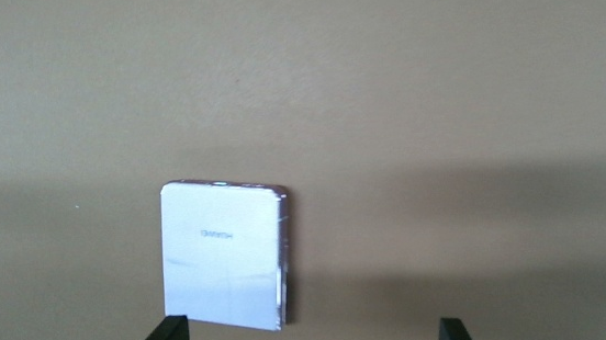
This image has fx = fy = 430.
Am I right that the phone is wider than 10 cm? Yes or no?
No

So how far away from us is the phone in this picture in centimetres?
24 cm

